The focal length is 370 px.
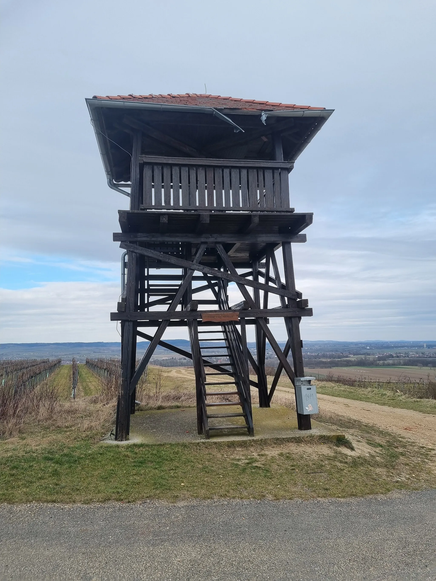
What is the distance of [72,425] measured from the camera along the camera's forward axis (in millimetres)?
9711

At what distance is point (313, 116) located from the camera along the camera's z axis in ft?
29.8

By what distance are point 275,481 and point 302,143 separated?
27.1 feet

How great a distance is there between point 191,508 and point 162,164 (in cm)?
731

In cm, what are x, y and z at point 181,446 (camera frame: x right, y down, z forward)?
(-74, 313, 747)

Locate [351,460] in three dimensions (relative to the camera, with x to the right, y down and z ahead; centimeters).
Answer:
(251, 319, 702)

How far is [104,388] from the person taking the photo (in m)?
17.4

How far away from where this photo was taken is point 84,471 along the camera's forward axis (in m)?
6.13

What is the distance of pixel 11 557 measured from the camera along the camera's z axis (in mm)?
3678

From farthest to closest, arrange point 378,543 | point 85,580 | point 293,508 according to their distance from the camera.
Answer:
1. point 293,508
2. point 378,543
3. point 85,580

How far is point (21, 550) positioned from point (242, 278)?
6.79 m

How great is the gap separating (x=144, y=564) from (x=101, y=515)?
128cm

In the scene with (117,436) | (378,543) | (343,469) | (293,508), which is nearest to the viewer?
(378,543)

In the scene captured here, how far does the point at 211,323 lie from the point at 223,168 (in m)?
3.91

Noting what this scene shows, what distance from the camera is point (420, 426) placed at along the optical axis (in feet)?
40.5

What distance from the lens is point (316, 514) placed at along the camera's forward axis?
478cm

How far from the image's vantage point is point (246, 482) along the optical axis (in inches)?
230

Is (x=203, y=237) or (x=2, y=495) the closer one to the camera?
(x=2, y=495)

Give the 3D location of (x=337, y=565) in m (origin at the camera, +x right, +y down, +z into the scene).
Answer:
(1.16, 2.67, 3.62)

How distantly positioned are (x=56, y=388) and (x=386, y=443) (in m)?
21.7

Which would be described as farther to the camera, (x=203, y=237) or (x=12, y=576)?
(x=203, y=237)

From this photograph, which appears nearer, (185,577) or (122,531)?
(185,577)

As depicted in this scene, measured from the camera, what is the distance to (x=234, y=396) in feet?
57.1
